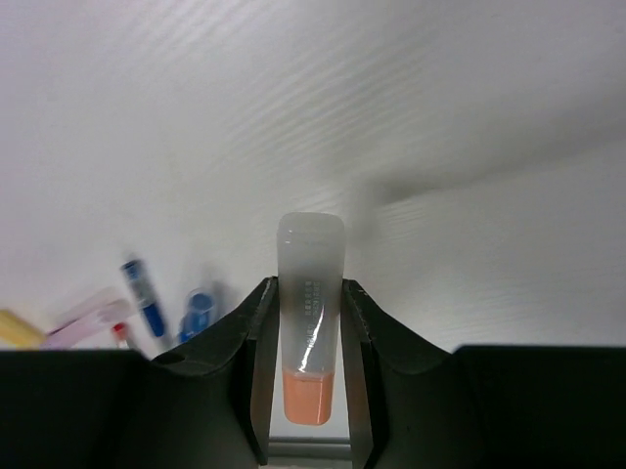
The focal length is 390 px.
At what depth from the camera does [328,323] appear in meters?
0.152

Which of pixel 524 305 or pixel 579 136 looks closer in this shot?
pixel 579 136

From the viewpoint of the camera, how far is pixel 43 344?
357 millimetres

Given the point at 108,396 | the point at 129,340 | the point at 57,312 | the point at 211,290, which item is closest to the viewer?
the point at 108,396

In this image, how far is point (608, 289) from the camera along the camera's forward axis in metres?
0.155

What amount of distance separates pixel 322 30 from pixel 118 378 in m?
0.133

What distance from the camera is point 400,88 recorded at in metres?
0.137

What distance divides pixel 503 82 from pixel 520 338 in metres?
0.122

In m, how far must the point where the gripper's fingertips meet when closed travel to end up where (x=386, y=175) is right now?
0.055

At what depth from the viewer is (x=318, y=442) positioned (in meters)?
0.313

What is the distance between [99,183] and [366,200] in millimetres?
154

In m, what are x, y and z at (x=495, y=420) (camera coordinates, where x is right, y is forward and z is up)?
(0.014, 0.029, -0.015)

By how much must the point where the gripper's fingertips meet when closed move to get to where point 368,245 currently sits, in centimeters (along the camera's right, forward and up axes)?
(2.8, 3.3, 1.5)

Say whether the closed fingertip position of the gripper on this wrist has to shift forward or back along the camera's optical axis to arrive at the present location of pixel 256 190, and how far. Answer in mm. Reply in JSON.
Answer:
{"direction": "forward", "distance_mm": 36}

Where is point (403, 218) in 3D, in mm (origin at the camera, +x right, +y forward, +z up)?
(41, 167, 6)

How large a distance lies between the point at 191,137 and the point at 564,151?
0.498ft

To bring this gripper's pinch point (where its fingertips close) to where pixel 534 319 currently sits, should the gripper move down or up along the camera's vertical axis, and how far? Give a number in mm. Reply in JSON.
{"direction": "down", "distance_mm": 19}

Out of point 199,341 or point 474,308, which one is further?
point 474,308

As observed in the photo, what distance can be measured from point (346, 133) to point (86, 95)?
0.130 m

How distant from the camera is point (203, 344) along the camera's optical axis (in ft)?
0.272

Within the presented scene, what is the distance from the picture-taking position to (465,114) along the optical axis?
135mm

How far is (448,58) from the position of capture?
127 mm

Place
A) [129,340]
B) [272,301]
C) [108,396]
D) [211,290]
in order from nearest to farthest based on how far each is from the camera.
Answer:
[108,396]
[272,301]
[211,290]
[129,340]

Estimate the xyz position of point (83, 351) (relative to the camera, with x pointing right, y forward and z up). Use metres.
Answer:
(-0.020, 0.034, -0.011)

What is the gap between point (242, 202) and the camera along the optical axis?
0.629 ft

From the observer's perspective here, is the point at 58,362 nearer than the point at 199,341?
Yes

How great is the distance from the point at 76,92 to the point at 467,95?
0.178m
